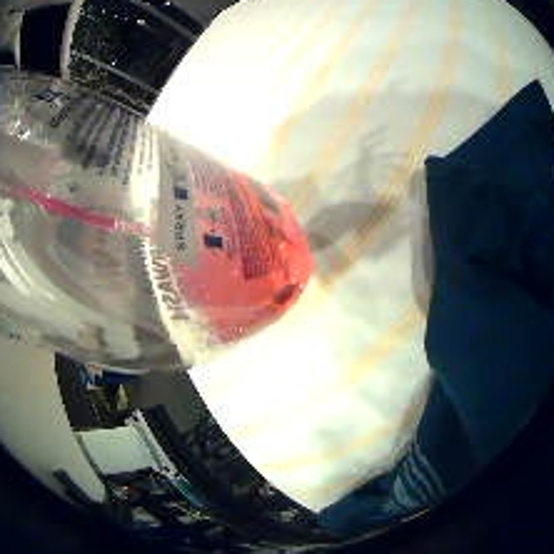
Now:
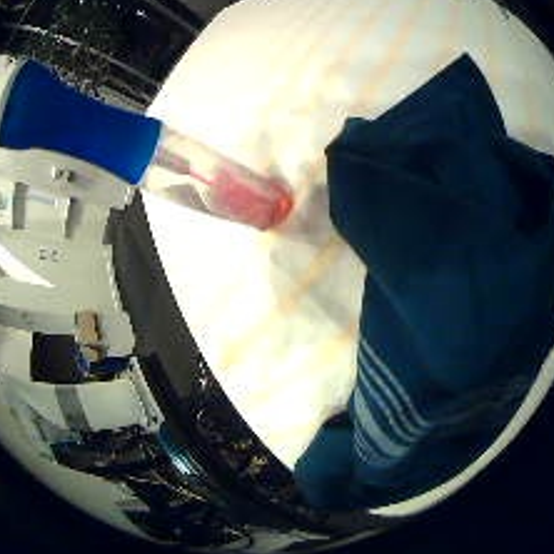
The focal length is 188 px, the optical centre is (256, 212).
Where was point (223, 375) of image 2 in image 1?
[238, 442]
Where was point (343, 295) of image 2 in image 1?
[393, 390]
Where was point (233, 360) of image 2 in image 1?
[250, 433]
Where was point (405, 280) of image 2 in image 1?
on the gripper
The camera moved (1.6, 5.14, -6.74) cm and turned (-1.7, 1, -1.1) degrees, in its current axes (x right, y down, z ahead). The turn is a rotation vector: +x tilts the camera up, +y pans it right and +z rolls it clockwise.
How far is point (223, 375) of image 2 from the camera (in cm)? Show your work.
Match in image 1: (238, 442)
Lens distortion: too large to triangulate
Depth: about 20.3 cm
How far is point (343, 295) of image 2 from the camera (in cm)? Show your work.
Match in image 1: (393, 390)
Lens distortion: too large to triangulate
Depth: about 15.0 cm
